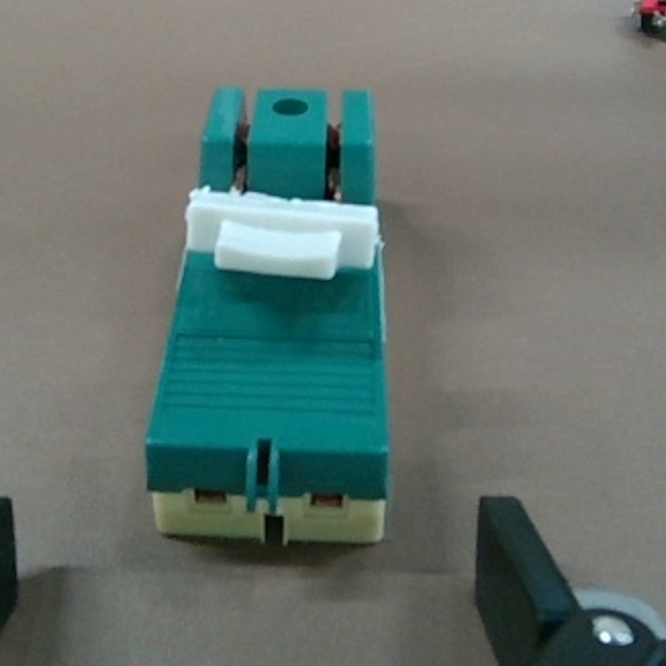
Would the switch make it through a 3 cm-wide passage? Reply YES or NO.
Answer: NO
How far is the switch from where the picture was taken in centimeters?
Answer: 15.1
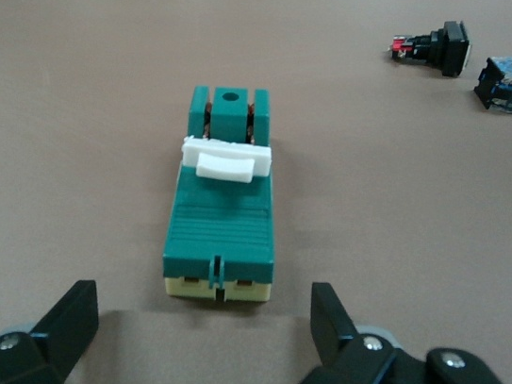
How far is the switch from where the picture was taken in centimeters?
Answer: 15.2
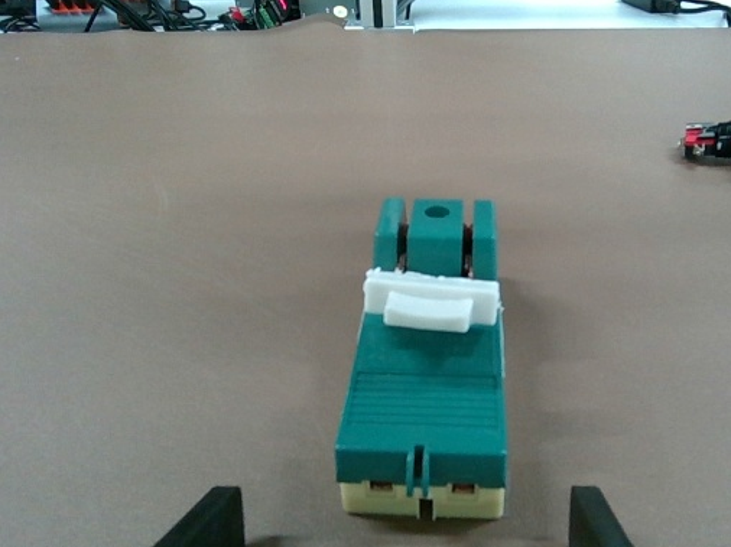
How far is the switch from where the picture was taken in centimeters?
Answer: 15.2
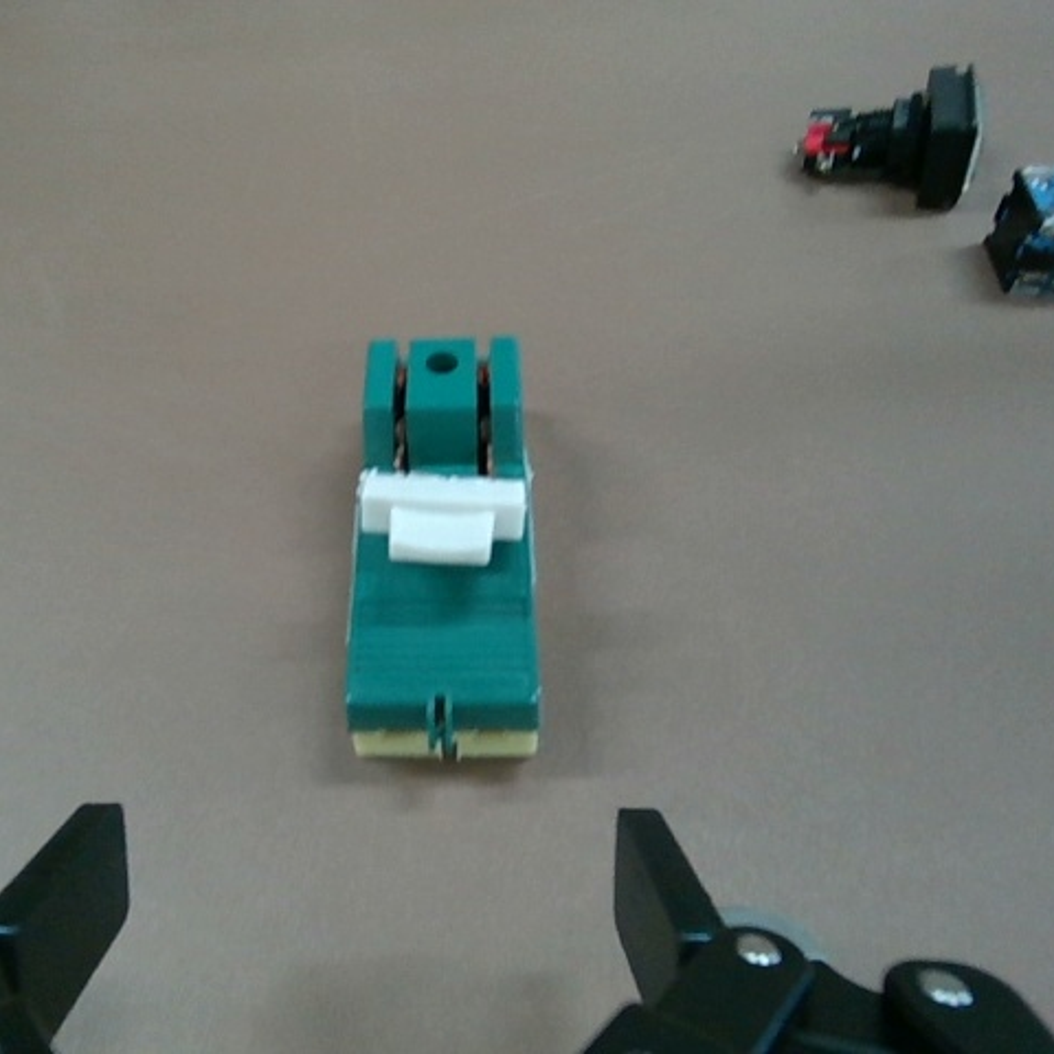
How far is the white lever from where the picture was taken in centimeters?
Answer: 19.0
